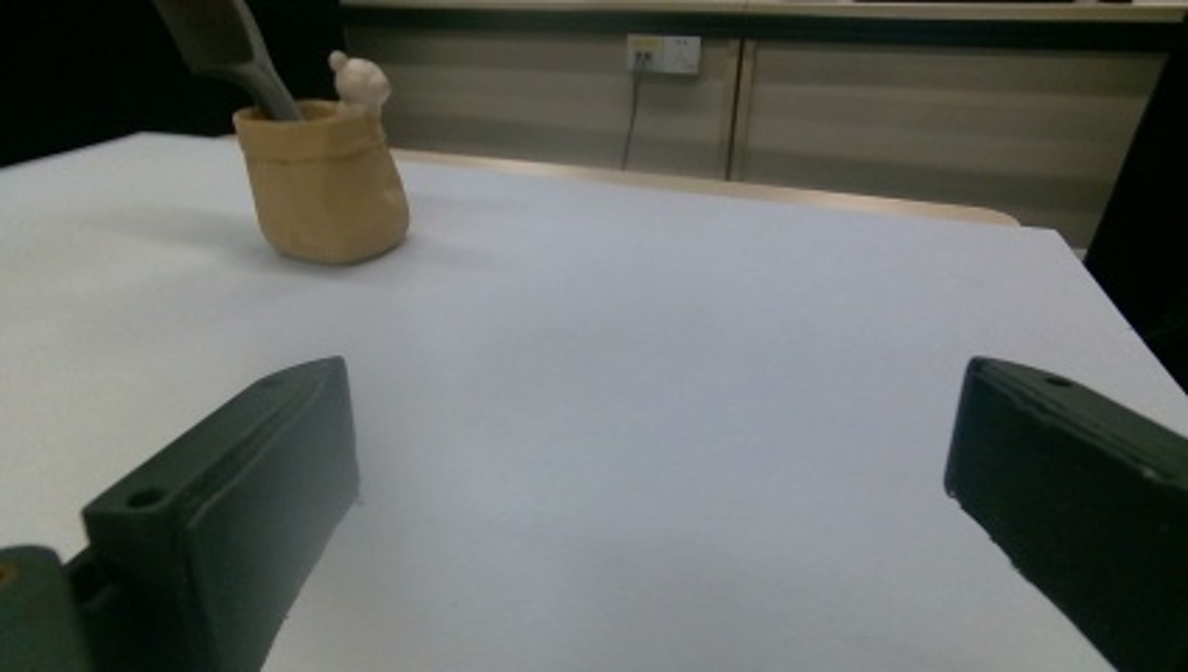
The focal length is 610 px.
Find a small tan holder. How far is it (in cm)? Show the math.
Position in the image: (329, 189)
Edges: (252, 197), (394, 162)
Apparent size = √((394 - 252)² + (197 - 162)²) = 146 px
Real size ≈ 7.8 cm
Depth = focal length · real size / apparent size = 610 · 7.8 / 146 = 32.6 cm
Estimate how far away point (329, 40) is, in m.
1.283
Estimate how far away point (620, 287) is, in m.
0.317
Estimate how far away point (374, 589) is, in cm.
16.8
